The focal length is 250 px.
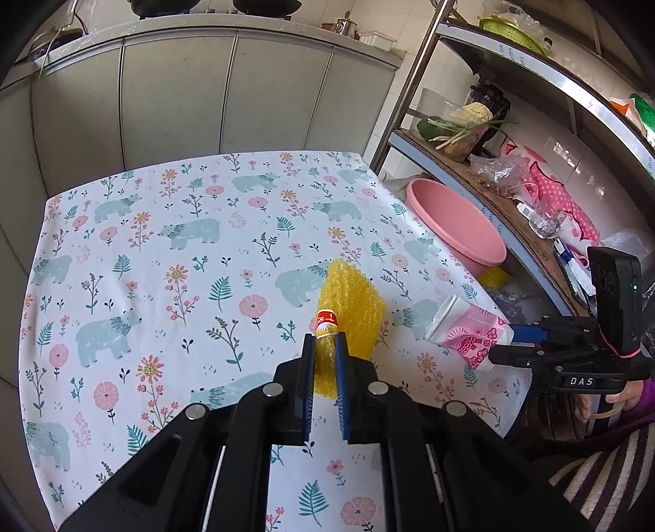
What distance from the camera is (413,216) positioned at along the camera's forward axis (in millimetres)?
343

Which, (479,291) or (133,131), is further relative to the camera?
(133,131)

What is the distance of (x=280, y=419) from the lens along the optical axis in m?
0.069

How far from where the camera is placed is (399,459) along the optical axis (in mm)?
47

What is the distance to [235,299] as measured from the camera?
194 mm

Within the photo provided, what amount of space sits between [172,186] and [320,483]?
33.8cm

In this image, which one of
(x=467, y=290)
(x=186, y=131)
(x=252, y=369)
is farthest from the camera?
(x=186, y=131)

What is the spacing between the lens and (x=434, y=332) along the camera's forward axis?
0.212m

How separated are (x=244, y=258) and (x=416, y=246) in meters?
0.212

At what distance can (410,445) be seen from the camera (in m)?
0.051

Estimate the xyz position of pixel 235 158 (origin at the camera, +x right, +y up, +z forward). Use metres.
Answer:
(-0.129, 0.171, 0.313)

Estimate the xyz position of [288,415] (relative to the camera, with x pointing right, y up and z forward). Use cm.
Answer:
(-1.2, -4.3, 7.0)

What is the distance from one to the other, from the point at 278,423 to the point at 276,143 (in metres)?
1.126

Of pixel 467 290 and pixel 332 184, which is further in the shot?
pixel 332 184

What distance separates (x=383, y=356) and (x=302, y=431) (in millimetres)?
144

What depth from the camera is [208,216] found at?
24.3cm

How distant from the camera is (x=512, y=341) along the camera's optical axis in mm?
203

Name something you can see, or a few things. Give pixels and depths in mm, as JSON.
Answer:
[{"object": "printed tablecloth", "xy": [184, 254], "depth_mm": 205}]
